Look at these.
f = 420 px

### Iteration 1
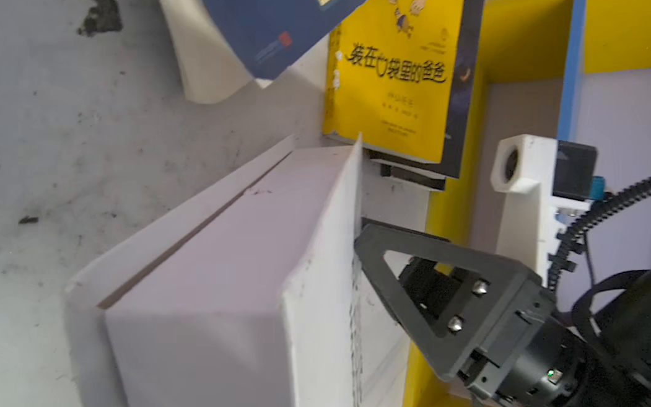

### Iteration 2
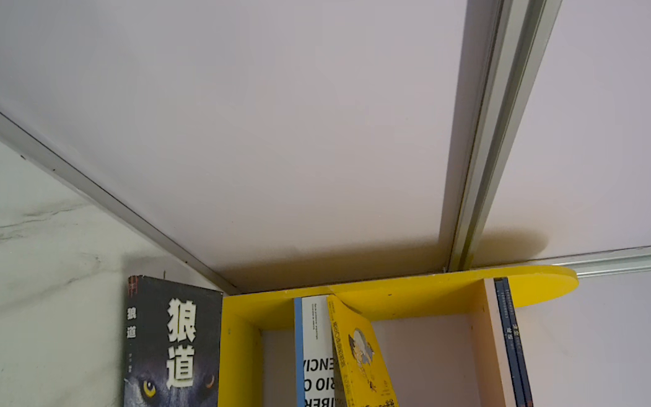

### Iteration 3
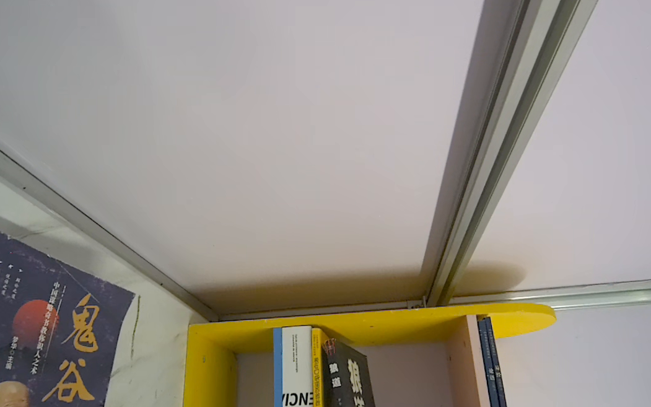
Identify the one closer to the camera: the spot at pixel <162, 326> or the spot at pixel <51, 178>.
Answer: The spot at pixel <51, 178>.
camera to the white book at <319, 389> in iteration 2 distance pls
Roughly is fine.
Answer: 55 cm.
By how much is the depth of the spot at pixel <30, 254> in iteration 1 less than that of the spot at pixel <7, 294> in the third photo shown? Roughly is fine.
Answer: 14 cm.
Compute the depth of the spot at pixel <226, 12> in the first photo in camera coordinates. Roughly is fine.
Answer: 17 cm.
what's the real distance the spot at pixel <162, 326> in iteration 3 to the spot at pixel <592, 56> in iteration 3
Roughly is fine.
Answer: 51 cm.
